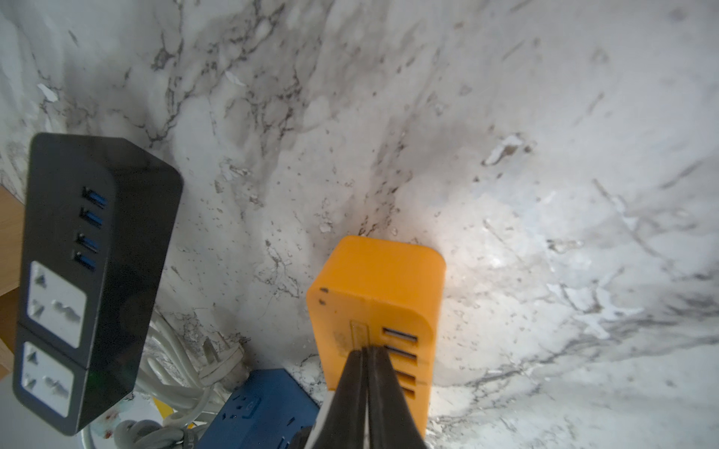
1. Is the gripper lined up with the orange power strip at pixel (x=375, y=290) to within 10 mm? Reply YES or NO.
NO
